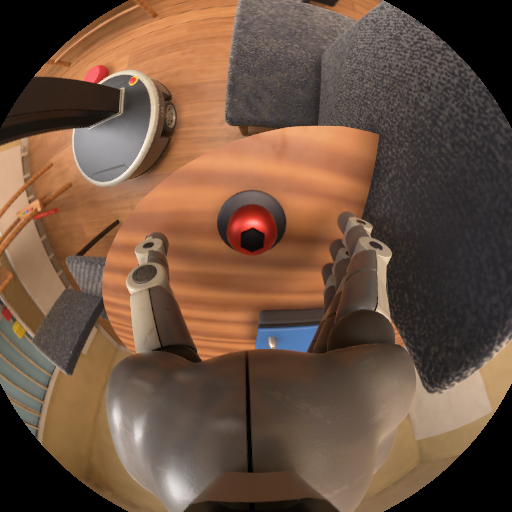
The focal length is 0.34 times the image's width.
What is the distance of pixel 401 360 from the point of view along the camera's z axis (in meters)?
0.026

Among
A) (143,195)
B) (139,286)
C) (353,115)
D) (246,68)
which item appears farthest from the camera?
(143,195)

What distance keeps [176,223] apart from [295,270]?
0.567 feet

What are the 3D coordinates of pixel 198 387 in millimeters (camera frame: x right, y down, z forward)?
(-11, 25, 25)

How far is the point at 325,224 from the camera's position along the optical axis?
0.663ft

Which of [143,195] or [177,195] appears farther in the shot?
[143,195]

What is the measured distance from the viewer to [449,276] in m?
0.070

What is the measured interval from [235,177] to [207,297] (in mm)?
190

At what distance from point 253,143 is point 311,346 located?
0.184 m

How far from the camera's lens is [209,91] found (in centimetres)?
56.3

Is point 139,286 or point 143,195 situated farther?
point 143,195

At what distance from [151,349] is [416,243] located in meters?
0.202

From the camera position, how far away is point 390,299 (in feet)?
0.456

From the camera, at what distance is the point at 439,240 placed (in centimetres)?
8.1

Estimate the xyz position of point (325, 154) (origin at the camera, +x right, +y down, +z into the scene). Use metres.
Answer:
(0.075, -0.110, 0.153)

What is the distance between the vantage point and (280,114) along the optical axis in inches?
11.64

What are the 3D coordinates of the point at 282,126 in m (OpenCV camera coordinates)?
(0.062, -0.303, 0.321)

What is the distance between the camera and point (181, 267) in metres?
0.232

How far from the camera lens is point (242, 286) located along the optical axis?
0.256 metres

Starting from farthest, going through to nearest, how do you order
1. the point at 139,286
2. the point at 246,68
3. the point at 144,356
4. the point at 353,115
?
the point at 246,68 > the point at 353,115 > the point at 139,286 > the point at 144,356

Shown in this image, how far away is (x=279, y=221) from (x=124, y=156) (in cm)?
78.2

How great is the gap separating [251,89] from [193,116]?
0.600 m
